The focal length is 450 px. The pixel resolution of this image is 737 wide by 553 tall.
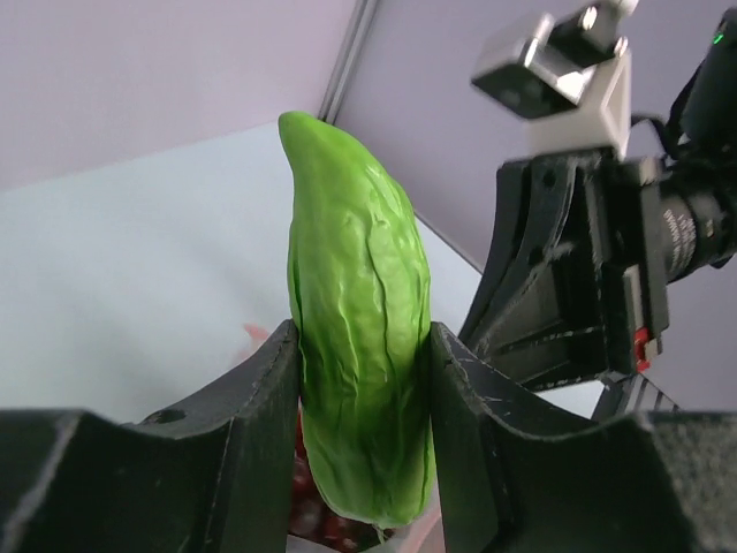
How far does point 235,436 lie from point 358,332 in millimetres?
59

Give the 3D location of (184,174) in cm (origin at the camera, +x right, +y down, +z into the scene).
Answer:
(-26.6, -15.0, 63.5)

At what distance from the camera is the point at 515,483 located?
0.200ft

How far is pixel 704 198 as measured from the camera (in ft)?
0.706

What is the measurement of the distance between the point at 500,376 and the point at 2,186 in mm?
621

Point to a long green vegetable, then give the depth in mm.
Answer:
(359, 311), 127 mm

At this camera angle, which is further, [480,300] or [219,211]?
[219,211]

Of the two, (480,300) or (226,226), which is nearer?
(480,300)

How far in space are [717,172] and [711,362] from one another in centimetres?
59.0

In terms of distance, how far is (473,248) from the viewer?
0.831 m

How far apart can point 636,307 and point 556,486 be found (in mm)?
172

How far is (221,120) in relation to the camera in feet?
2.313

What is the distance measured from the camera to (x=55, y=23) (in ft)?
1.445

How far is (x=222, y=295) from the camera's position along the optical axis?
534 mm

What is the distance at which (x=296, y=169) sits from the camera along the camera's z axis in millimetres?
137

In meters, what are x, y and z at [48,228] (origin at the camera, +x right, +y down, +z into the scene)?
(-0.364, -0.058, 0.501)

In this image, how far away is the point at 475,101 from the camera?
0.717 meters
